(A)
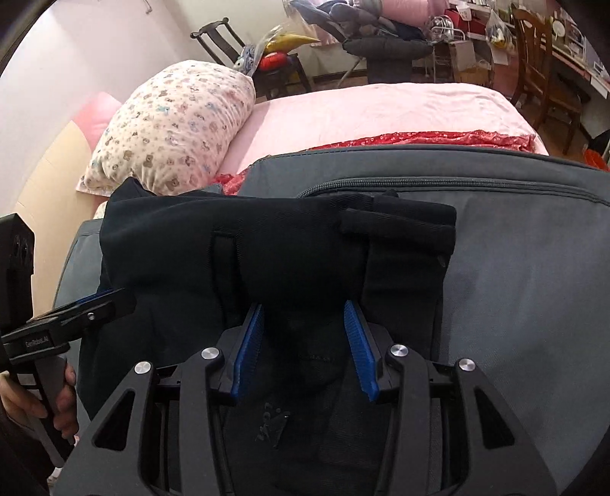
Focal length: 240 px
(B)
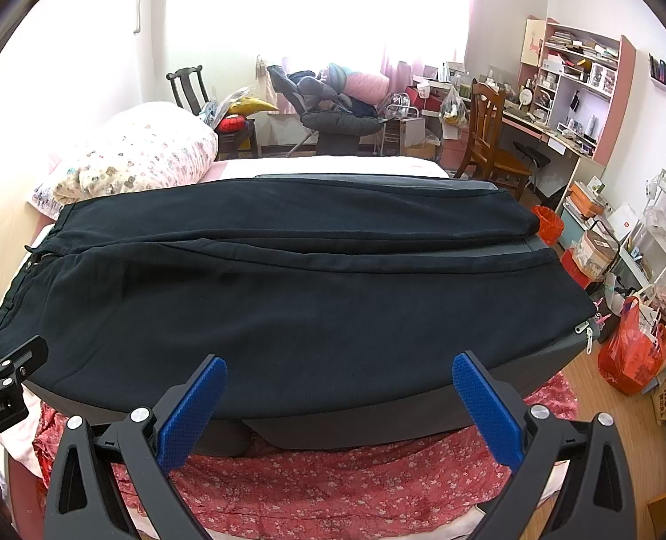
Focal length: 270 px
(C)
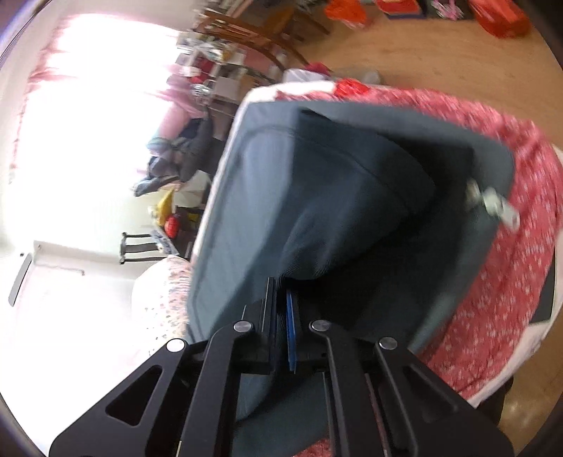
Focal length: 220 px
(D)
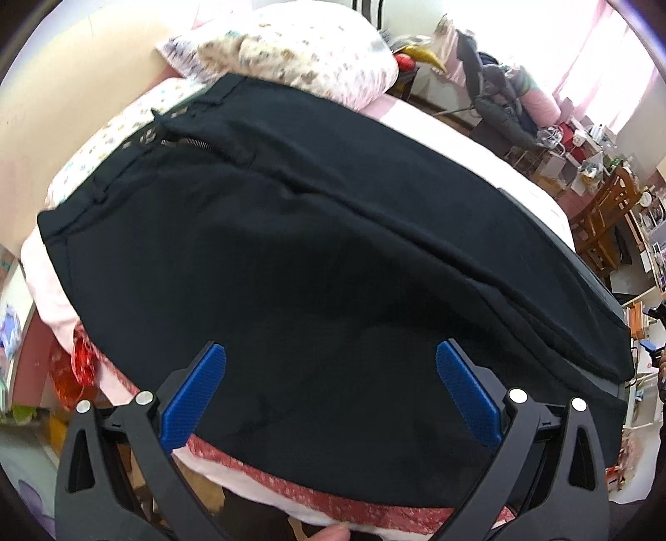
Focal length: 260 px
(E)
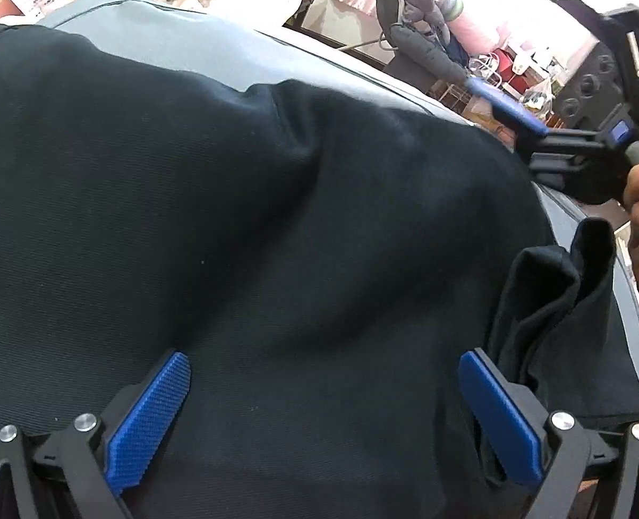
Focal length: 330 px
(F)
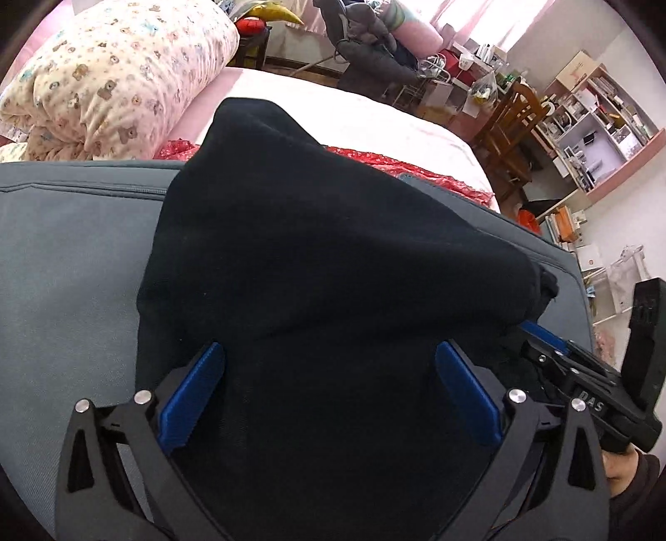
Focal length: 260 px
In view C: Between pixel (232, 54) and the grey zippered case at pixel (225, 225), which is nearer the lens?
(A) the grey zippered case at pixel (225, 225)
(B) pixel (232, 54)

A

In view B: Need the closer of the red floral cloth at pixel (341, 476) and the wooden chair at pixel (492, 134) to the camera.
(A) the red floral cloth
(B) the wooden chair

A

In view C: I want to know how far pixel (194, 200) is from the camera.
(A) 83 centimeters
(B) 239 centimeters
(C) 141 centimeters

B

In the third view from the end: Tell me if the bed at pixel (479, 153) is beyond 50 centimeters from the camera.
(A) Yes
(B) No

A

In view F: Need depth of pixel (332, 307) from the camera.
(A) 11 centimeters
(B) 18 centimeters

A

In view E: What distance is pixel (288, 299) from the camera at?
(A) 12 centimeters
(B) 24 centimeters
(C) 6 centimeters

A

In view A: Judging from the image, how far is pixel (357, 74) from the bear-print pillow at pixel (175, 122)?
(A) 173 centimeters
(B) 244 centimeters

A

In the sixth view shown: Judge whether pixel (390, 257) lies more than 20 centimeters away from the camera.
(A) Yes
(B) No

B

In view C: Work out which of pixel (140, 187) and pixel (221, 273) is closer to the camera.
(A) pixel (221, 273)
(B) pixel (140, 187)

A

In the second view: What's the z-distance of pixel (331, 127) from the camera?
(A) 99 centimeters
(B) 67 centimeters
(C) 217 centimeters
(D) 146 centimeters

D

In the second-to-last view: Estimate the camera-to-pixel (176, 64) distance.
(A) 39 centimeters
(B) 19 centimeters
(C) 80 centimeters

B

